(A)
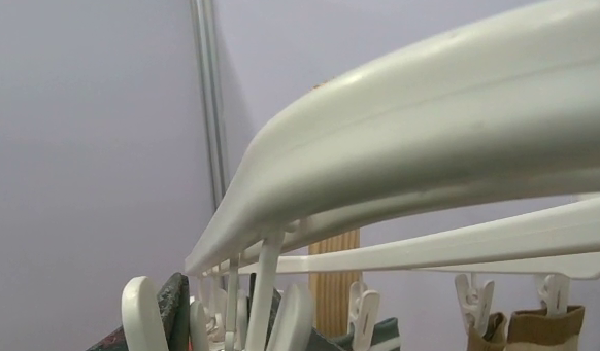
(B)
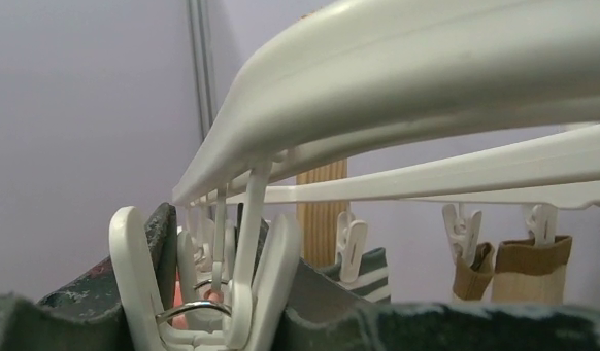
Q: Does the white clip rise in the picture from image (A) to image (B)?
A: yes
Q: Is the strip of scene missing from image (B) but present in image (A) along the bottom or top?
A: top
